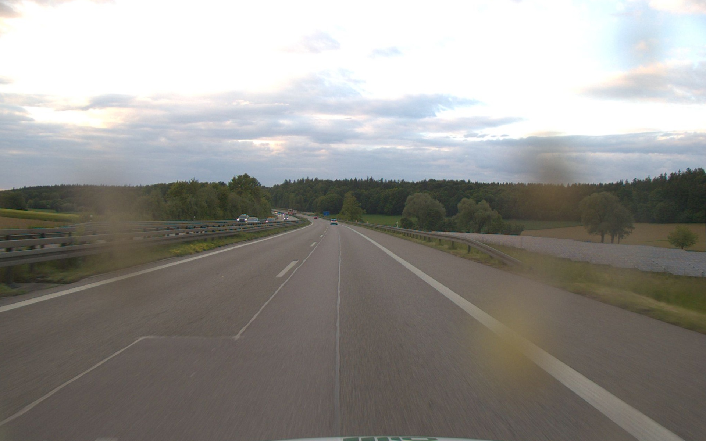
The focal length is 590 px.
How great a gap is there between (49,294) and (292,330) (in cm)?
610

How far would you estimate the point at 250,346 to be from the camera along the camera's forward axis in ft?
23.2

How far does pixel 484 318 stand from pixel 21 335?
21.3 feet

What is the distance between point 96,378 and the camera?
563cm

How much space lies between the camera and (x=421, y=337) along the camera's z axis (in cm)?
769

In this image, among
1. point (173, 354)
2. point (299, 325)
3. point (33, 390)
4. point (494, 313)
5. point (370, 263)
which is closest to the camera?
point (33, 390)

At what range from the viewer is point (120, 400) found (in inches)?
193

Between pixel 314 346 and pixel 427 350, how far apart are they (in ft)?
4.40

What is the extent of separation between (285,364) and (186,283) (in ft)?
27.0

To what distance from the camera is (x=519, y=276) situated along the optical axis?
16202 mm

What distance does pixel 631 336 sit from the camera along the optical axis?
7.89 metres

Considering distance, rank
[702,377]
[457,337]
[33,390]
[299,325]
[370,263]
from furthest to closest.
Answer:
[370,263] → [299,325] → [457,337] → [702,377] → [33,390]

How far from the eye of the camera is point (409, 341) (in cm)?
742

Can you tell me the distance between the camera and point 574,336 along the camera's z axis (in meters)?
7.85

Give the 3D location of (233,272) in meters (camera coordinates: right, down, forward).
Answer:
(-3.52, 1.48, 16.66)

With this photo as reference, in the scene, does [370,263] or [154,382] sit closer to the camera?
[154,382]

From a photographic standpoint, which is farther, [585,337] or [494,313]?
[494,313]

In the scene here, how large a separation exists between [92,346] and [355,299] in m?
5.30

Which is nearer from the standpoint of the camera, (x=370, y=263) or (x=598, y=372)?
(x=598, y=372)

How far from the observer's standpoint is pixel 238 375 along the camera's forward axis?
5771mm

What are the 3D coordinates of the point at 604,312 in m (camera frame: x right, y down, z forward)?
(4.11, 1.53, 9.92)

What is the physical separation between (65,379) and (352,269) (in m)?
12.6

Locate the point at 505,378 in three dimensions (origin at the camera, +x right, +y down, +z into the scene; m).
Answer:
(1.43, 1.50, 5.78)
